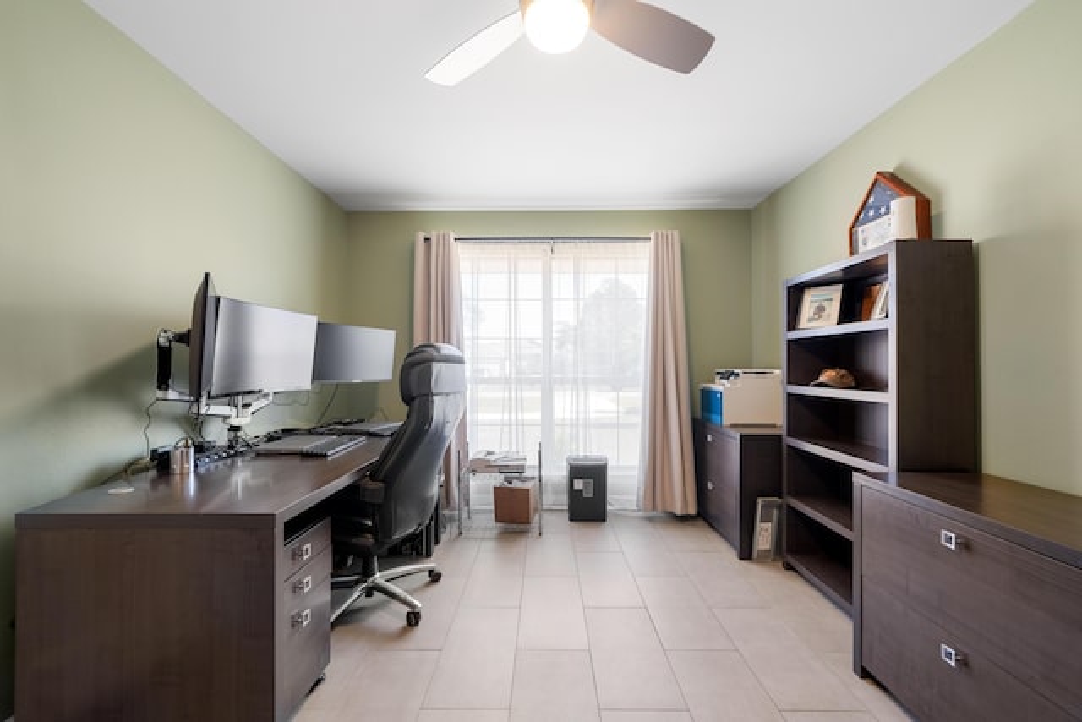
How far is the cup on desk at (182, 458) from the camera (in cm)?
176.8
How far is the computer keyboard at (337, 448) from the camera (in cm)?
229.9
